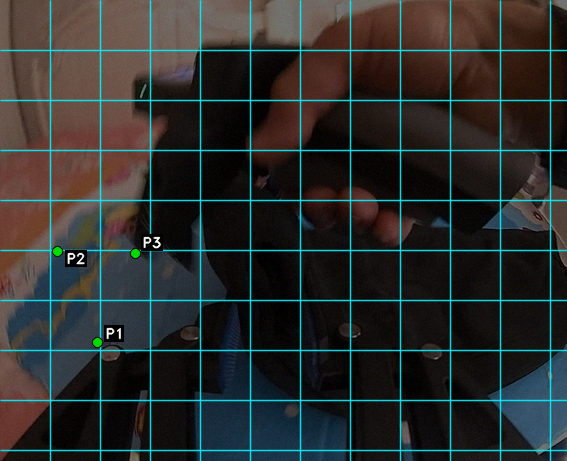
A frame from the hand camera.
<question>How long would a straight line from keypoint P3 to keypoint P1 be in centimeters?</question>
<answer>Roughly 17.4 cm in a straight line.</answer>
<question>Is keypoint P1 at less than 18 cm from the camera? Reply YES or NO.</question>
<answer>NO</answer>
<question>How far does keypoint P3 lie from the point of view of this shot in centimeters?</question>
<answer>Somewhere near 39.7 cm.</answer>
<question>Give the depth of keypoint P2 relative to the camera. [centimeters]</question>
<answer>The camera is 38.7 cm from keypoint P2.</answer>
